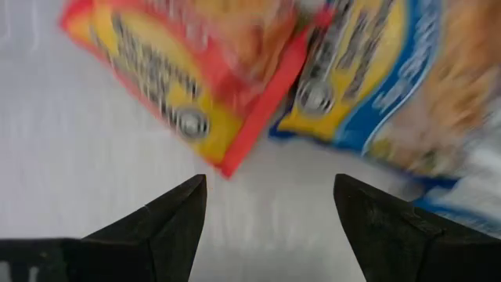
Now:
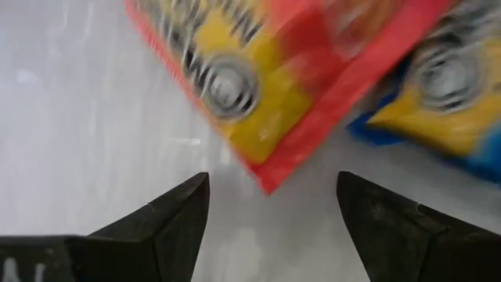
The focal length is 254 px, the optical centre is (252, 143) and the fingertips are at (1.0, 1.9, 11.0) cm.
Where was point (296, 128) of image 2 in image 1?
[236, 137]
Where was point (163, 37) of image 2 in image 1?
[144, 95]
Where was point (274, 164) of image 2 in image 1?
[228, 160]
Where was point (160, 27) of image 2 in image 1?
[140, 89]
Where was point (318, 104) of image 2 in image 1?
[247, 121]
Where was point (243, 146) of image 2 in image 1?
[207, 153]
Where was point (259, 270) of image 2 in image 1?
[241, 230]
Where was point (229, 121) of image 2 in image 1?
[195, 139]
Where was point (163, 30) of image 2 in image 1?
[143, 91]
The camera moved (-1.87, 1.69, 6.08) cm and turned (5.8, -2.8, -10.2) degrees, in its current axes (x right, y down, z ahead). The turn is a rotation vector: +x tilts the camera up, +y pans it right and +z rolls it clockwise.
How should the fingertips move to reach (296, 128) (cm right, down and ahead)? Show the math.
Same point in image 1: (236, 137)
Lens distortion: small
With the camera's turn undone = (236, 137) rotated by (-5.8, 2.8, 10.2) degrees = (247, 161)
Shift in x = 247 - 296 = -49 px
Pixels from centre = 247 - 252 = -5 px
Depth = (focal length * move right - pixels from centre * move ahead) / shift = (254 * (-1.87) - (-5) * 6.08) / (-49) = (-474.98 - (-30.4)) / (-49) = -444.58 / (-49) = 9.1 cm
Right of the camera = (x - centre x) * depth / focal length = (296 - 252) * 9.1 / 254 = 1.6 cm
Down from the camera = (y - centre y) * depth / focal length = (128 - 143) * 9.1 / 254 = -0.5 cm
From the fingertips = (right, down, depth) - fingertips = (1.6, -0.5, 9.1) - (1.0, 1.9, 11.0) = (0.6, -2.4, -1.9) cm
If I closed now, would that point be between the fingertips? no
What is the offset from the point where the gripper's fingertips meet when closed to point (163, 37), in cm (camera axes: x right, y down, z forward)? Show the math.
Same point in image 1: (144, 95)
Lens distortion: small
With the camera's turn undone = (144, 95) rotated by (-5.8, 2.8, 10.2) degrees = (168, 105)
Shift in y = 105 - 37 = 68 px
Pixels from centre = 105 - 143 = -38 px
Depth = (focal length * move down - pixels from centre * move ahead) / shift = (254 * 1.69 - (-38) * 6.08) / 68 = (429.26 - (-231.04)) / 68 = 660.3 / 68 = 9.7 cm
Right of the camera = (x - centre x) * depth / focal length = (163 - 252) * 9.7 / 254 = -3.4 cm
Down from the camera = (y - centre y) * depth / focal length = (37 - 143) * 9.7 / 254 = -4.0 cm
From the fingertips = (right, down, depth) - fingertips = (-3.4, -4.0, 9.7) - (1.0, 1.9, 11.0) = (-4.4, -5.9, -1.3) cm
If I closed now, would that point be between the fingertips? no
